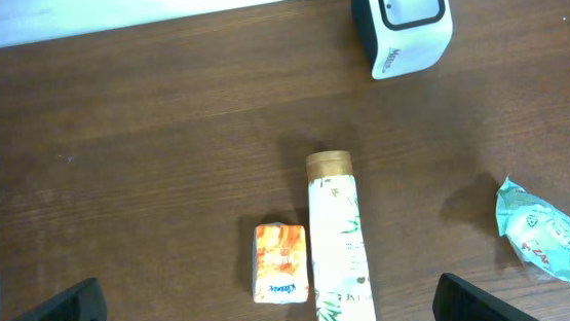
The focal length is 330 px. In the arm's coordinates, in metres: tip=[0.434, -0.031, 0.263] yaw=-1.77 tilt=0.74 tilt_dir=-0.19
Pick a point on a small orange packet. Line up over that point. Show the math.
Small orange packet: pixel (281, 285)
Where the gripper would land: (271, 281)
Offset right in the image ≈ 0.011 m
Offset up in the image ≈ -0.004 m
Image right, in the arm's axes = (cos(yaw), sin(yaw)) = (cos(-1.77), sin(-1.77)) = (-0.198, -0.980)
Image up, in the arm's axes = (-sin(yaw), cos(yaw)) = (0.980, -0.198)
Move = offset right × image right + offset up × image up = 0.011 × (-0.198, -0.980) + (-0.004) × (0.980, -0.198) = (-0.006, -0.010) m
New position = tip + move = (0.434, -0.031) + (-0.006, -0.010) = (0.428, -0.041) m
Distance to move = √((-0.006)² + (-0.010)²) = 0.012 m
Lined up before the move (within 0.02 m)? 0.012 < 0.02, so yes
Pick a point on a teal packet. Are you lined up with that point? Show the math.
Teal packet: pixel (551, 242)
Where the gripper would land: (271, 281)
Offset right in the image ≈ 0.263 m
Offset up in the image ≈ 0.038 m
Image right, in the arm's axes = (cos(yaw), sin(yaw)) = (cos(-1.77), sin(-1.77)) = (-0.198, -0.980)
Image up, in the arm's axes = (-sin(yaw), cos(yaw)) = (0.980, -0.198)
Move = offset right × image right + offset up × image up = 0.263 × (-0.198, -0.980) + 0.038 × (0.980, -0.198) = (-0.015, -0.265) m
New position = tip + move = (0.434, -0.031) + (-0.015, -0.265) = (0.419, -0.296) m
Distance to move = √((-0.015)² + (-0.265)²) = 0.265 m
Lined up (within 0.02 m)? 0.265 ≥ 0.02, so no
